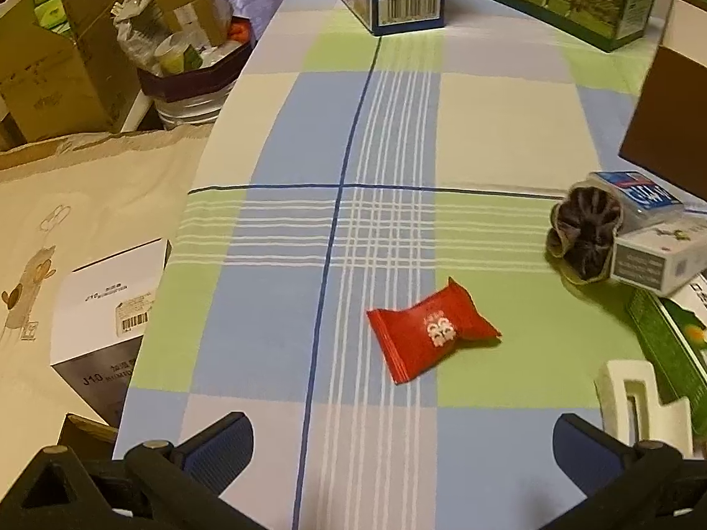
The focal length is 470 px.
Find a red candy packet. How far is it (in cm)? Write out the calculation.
Position in the image: (416, 335)
Endpoints: (381, 348), (476, 310)
Span in pixels = sqrt((476 - 381)^2 + (348 - 310)^2) = 102 px
Physical span ≈ 5.9 cm
Depth = focal length * physical span / span in pixels = 470 * 5.9 / 102 = 27.2 cm
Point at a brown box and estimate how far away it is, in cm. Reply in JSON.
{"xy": [196, 7], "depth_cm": 77.5}
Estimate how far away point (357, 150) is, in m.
0.37
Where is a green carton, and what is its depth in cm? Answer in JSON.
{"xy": [693, 341], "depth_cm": 22.6}
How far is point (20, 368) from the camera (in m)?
0.54
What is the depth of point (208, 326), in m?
0.28
